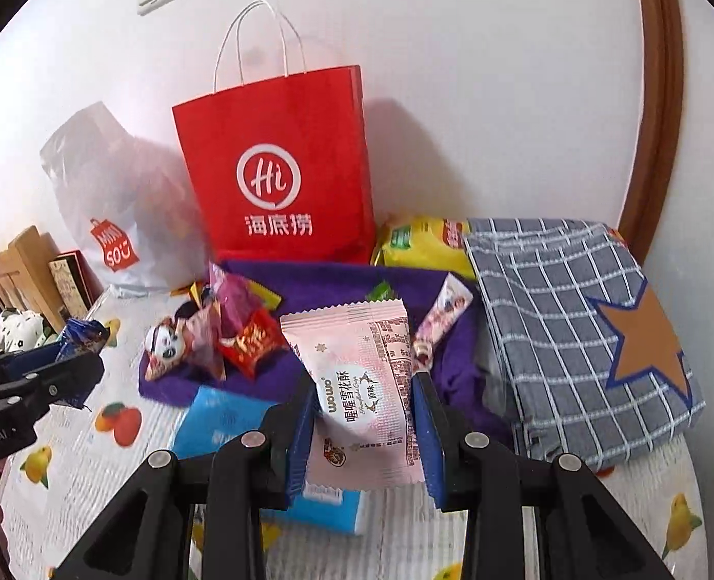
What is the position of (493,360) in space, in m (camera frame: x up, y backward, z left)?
(-0.075, -0.310, -0.146)

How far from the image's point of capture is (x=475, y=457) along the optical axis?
67 mm

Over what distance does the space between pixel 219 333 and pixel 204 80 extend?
38.9 centimetres

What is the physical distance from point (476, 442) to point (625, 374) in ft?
1.021

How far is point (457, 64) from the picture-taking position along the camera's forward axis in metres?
0.335

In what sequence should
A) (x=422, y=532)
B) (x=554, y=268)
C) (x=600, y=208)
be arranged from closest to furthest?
(x=422, y=532) → (x=554, y=268) → (x=600, y=208)

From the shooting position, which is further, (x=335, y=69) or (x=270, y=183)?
(x=270, y=183)

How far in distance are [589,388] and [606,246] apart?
0.696ft

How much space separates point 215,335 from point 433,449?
11.30 inches

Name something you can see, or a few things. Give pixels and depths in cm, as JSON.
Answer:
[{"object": "red paper bag", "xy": [276, 171], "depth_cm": 34.1}, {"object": "purple towel", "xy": [337, 279], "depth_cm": 40.5}, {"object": "pink Wowo snack packet", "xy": [358, 356], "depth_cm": 12.0}, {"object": "yellow packet", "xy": [419, 247], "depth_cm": 40.6}, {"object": "flat blue box", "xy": [224, 423], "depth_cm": 21.0}, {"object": "checked cloth bag", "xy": [563, 310], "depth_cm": 31.5}]

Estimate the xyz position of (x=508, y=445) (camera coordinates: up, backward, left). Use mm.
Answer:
(-134, -227, -130)

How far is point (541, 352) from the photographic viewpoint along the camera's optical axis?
266 millimetres

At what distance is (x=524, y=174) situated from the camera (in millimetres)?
418

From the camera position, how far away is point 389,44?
330mm

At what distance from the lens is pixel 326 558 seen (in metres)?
0.174

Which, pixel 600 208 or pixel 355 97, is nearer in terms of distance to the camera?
pixel 355 97

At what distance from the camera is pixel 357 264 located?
1.311ft

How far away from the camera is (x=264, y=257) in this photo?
0.426m
